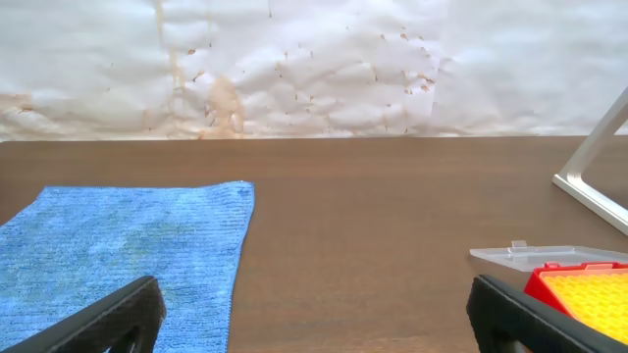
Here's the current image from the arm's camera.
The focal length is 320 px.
Someone directly in front of the camera, looking back at it, wants to face the cloth at x=119, y=256. Should they turn left or right? -> right
Pulling the tip box at x=589, y=293 to centre it in the picture: is the leading edge its left or right side? -> left
Would a gripper starting at the left edge of the image have more or less risk of hitting the tip box at x=589, y=293 than one at the right edge? -> less
